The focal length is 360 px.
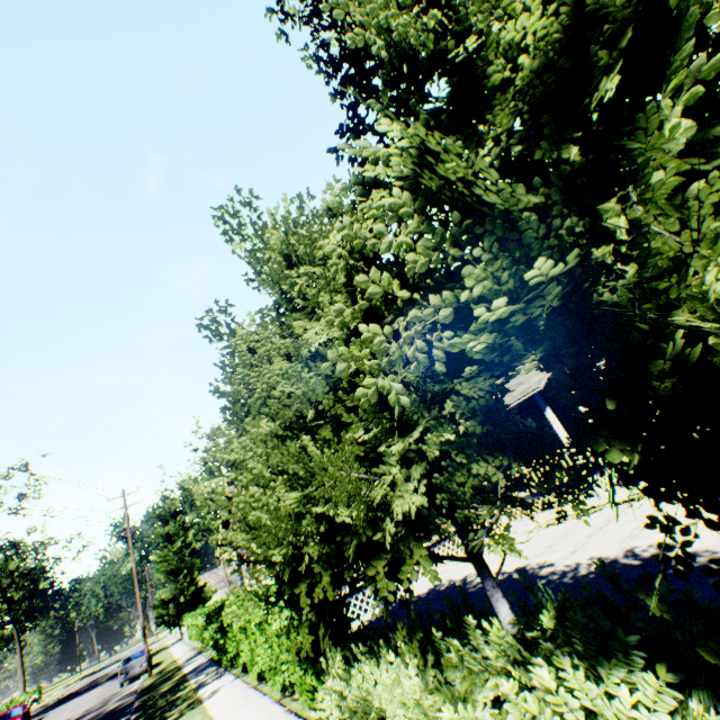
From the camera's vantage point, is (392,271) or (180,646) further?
(180,646)

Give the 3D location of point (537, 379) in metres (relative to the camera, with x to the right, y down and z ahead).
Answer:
(7.39, 0.82, 15.01)

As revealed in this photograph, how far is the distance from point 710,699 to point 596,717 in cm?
91

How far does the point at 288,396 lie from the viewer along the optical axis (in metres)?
4.61

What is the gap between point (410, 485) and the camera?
3.22 meters

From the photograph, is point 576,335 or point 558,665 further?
point 558,665

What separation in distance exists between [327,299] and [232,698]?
493 inches

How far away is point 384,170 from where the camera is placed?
2.51 meters

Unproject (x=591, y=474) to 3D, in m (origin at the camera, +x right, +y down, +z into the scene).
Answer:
(1.30, 0.64, 2.02)

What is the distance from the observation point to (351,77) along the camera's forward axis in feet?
11.2

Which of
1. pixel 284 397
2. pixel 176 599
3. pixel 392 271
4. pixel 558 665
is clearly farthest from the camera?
pixel 176 599

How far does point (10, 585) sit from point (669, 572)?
7576 cm

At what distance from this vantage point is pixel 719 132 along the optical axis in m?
1.44

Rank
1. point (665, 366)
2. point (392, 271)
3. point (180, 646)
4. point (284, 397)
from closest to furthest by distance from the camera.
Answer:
point (665, 366)
point (284, 397)
point (392, 271)
point (180, 646)

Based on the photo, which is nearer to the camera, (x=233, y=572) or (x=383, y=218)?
(x=383, y=218)

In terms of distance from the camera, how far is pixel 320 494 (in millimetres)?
3010

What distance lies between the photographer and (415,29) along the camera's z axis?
1.53 m

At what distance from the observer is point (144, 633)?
907 inches

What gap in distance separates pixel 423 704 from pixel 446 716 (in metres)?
1.44

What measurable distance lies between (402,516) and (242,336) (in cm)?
243

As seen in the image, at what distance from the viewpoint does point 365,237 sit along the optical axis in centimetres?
186

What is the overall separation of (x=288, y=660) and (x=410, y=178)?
29.4 ft

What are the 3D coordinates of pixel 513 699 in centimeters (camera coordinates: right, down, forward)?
(121, 266, 283)
